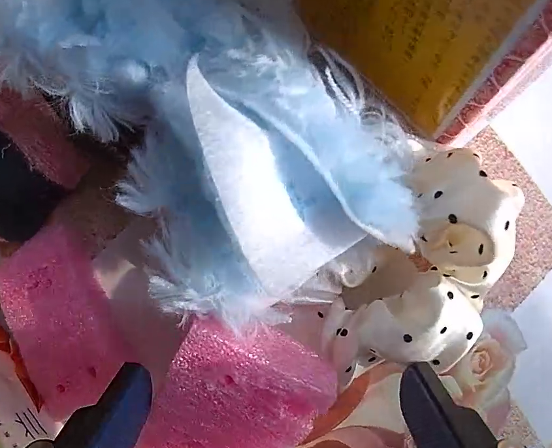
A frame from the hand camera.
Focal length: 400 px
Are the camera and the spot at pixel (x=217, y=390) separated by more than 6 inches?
No
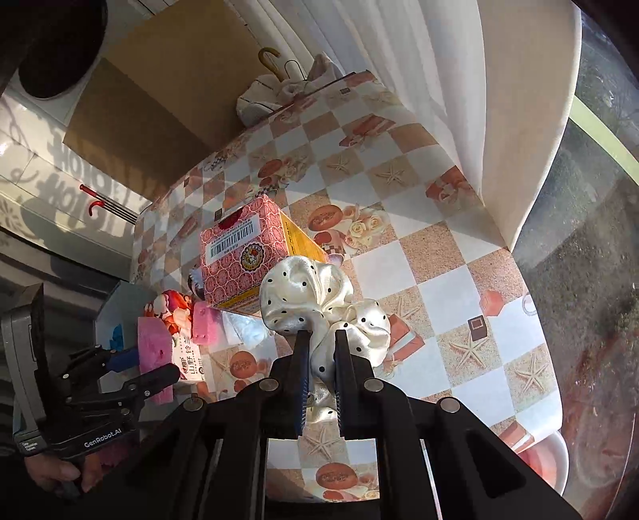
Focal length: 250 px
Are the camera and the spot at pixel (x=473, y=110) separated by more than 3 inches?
Yes
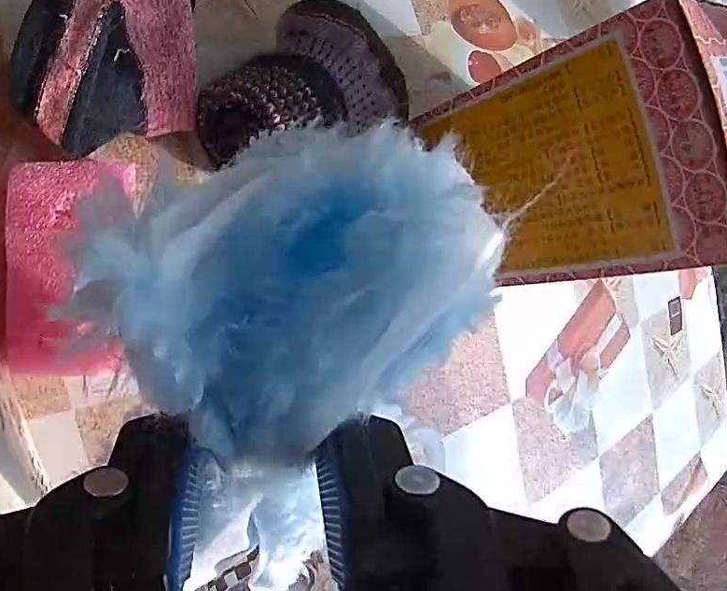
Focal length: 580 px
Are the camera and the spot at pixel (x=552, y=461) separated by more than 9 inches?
Yes
